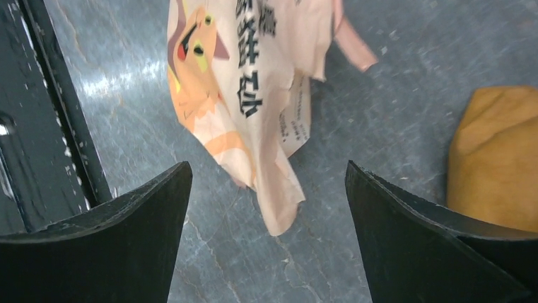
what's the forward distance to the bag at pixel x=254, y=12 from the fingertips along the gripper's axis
That'd be 8.8 cm.
